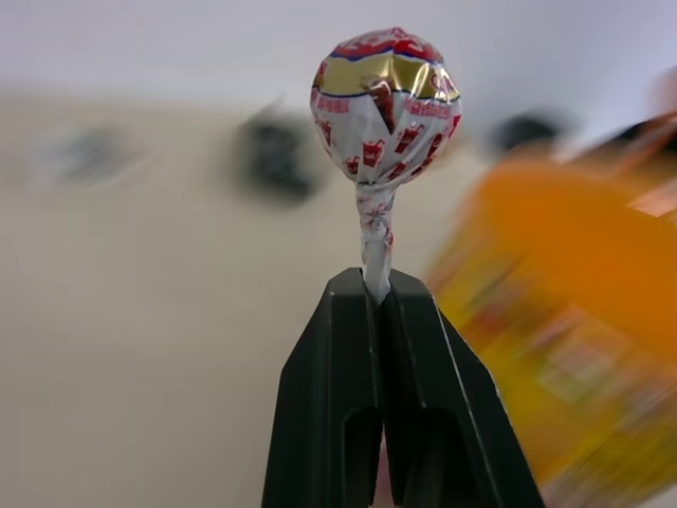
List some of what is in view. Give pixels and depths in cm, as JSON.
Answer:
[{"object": "white-stick lollipop", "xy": [383, 96], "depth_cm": 7.4}]

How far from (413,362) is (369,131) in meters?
0.041

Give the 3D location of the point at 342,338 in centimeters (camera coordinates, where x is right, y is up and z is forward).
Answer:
(0.1, -1.3, 6.6)

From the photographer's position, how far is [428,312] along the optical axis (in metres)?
0.072

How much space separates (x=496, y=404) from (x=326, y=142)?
0.186 feet

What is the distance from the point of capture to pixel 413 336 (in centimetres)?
6.7

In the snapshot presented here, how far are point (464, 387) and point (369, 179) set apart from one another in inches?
1.62

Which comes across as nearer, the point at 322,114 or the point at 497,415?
the point at 497,415

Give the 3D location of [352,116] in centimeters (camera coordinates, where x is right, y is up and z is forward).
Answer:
(0.3, 2.6, 7.6)

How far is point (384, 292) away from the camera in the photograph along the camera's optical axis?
0.259 ft

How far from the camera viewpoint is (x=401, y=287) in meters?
0.079

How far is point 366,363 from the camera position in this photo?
62mm

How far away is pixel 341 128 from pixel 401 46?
19mm

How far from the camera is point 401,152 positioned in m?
0.078

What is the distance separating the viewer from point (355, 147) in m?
0.078

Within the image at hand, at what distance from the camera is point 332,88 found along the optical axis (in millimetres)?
78
